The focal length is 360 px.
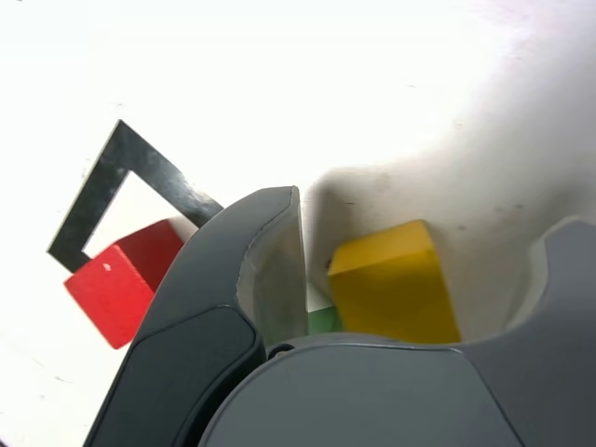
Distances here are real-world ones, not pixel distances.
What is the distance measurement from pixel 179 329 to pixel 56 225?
179mm

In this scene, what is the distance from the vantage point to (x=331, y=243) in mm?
175

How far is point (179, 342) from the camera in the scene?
69mm

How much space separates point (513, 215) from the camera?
0.155 m

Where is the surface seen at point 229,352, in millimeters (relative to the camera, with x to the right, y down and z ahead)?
(-12, 23, 66)

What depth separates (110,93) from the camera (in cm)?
17.9

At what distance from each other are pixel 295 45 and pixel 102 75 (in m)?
0.098

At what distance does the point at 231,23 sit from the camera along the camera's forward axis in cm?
15.9

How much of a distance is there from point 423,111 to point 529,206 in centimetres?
6.0

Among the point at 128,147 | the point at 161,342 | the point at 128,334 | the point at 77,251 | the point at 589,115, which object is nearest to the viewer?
the point at 161,342

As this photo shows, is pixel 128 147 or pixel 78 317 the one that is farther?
pixel 78 317

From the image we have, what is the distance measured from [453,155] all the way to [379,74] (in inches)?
1.83

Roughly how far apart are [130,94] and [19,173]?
0.288 ft

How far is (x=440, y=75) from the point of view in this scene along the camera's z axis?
14.7 centimetres

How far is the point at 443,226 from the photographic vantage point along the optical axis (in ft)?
0.531

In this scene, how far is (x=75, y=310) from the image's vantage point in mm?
222

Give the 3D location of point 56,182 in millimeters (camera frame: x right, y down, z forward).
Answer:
(-133, -23, 200)

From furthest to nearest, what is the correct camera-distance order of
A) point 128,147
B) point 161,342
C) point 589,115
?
point 128,147 → point 589,115 → point 161,342

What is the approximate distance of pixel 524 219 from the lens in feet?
0.505

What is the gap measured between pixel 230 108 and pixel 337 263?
87mm

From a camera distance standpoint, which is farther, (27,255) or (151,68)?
(27,255)

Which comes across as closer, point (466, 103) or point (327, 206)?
point (466, 103)

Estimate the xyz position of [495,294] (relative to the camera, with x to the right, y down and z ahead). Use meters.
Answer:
(0.092, 0.032, 0.165)
